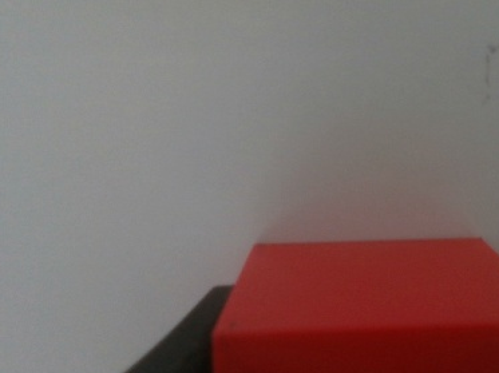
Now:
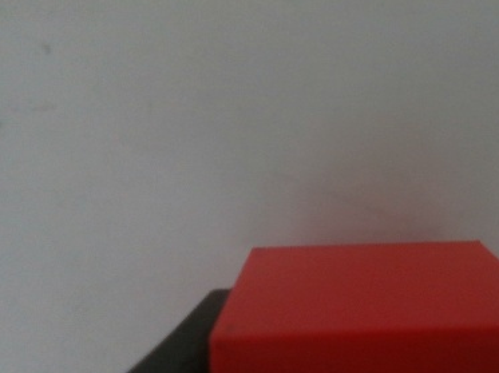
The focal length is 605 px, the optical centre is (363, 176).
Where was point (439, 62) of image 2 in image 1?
out of view
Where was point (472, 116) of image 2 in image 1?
out of view
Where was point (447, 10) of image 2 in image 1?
out of view
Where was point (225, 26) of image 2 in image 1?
out of view
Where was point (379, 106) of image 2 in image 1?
out of view
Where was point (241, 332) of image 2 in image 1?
on the gripper
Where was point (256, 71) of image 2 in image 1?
out of view
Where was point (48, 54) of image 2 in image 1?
out of view
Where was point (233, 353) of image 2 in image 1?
on the gripper
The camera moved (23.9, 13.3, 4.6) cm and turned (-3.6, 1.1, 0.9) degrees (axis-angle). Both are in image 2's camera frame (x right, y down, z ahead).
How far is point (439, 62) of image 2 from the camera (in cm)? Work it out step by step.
Match in image 1: out of view, so can't triangulate
Estimated depth ≈ 15.2 cm
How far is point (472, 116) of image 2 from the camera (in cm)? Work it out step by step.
Match in image 1: out of view, so can't triangulate
Estimated depth ≈ 15.4 cm
